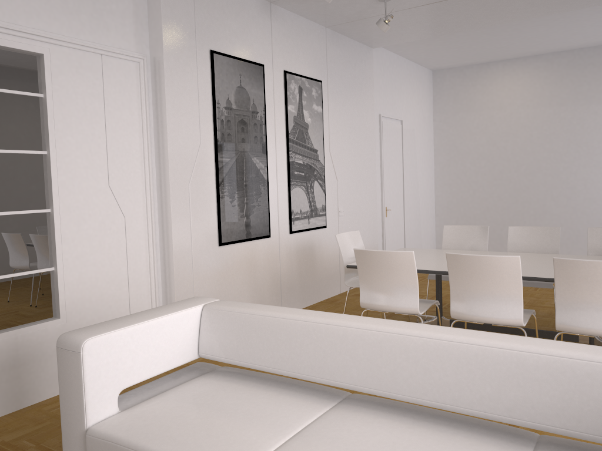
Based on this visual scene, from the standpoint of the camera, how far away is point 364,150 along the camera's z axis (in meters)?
7.24

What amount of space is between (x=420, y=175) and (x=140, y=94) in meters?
6.31

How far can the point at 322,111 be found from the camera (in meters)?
6.29

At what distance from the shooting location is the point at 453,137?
32.3ft

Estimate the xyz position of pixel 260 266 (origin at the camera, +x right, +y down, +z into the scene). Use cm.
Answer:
(-42, 53, 531)

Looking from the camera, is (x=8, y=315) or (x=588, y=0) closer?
(x=8, y=315)

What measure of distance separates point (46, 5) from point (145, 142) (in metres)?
1.19

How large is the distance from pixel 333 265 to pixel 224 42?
3023mm

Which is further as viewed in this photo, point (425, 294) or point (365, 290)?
point (425, 294)

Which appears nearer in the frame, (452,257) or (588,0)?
(452,257)

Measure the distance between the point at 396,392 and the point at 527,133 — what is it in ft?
27.2

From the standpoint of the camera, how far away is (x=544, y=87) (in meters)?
8.93

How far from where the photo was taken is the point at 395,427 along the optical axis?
190 cm

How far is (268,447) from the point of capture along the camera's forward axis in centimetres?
180

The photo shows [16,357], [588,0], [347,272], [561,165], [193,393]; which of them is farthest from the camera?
[561,165]

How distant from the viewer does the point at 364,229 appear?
7.27 metres

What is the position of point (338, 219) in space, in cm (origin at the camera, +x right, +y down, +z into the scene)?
(48, 6, 665)

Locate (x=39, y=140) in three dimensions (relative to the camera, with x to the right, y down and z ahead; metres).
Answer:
(-1.80, -0.51, 3.59)

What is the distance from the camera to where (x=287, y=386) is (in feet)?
7.64

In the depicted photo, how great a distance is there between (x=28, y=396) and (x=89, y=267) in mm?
943

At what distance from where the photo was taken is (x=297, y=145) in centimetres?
583

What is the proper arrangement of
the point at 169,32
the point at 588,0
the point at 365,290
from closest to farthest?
the point at 365,290, the point at 169,32, the point at 588,0

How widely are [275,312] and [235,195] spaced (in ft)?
9.04
